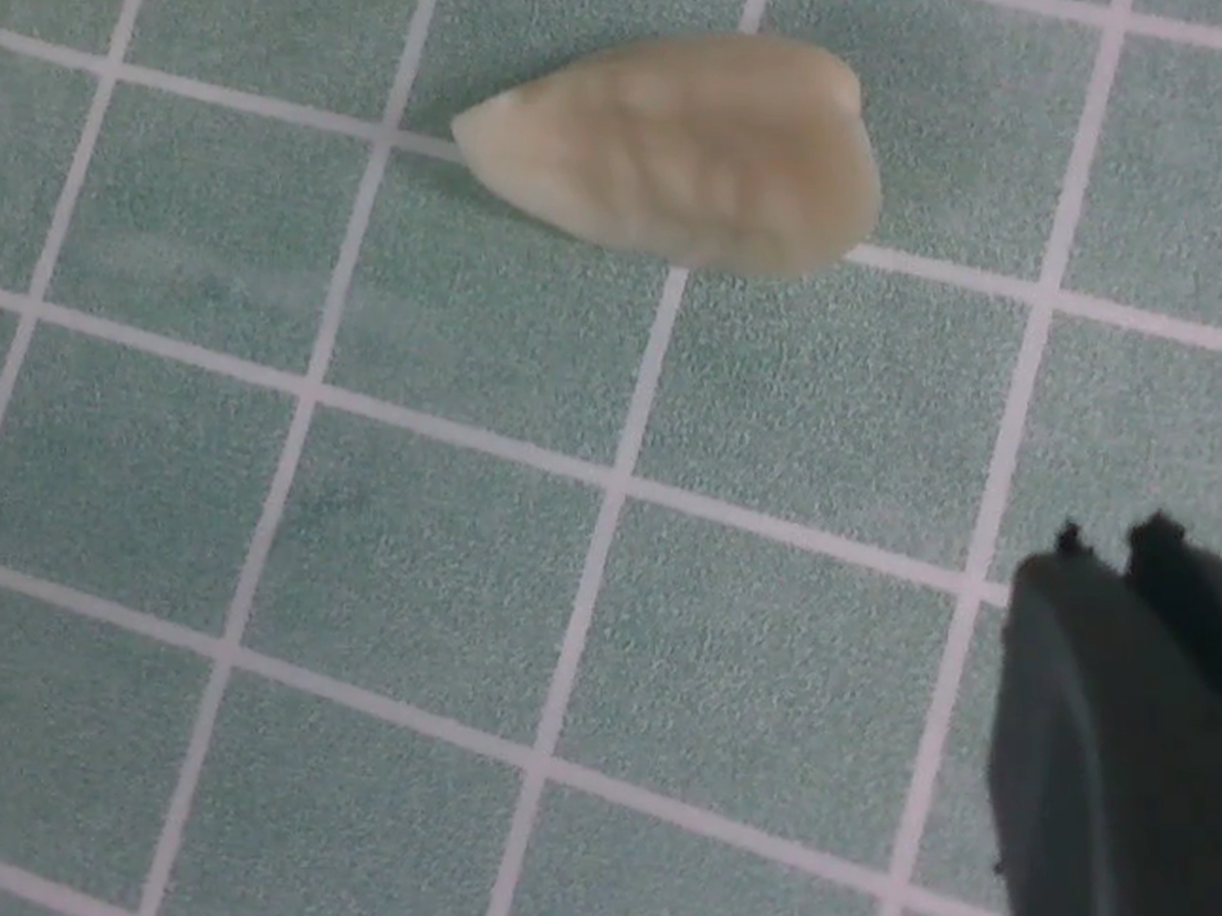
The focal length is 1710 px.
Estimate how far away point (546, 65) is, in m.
0.26
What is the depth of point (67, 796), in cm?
25.5
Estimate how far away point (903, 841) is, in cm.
22.4
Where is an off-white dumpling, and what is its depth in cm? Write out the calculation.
Position in the image: (684, 153)
Edge pixels: (465, 155), (873, 155)
Span in the image = 873 − 465 = 408 px
Real span ≈ 5.7 cm
Distance = focal length × real span ÷ span in the image = 1710 × 5.7 ÷ 408 = 23.9 cm
